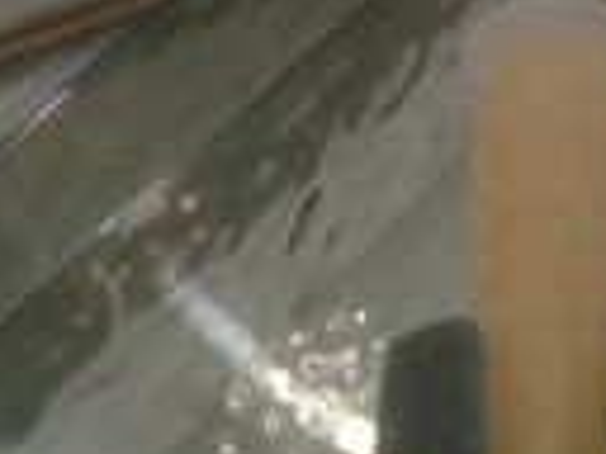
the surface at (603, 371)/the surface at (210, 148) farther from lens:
surface at (210, 148)
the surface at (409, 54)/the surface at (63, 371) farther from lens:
surface at (409, 54)
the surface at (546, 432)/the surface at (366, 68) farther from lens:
surface at (366, 68)
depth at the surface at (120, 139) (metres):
0.244
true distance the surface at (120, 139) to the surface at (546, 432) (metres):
0.176
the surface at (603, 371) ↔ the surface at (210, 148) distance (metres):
0.141
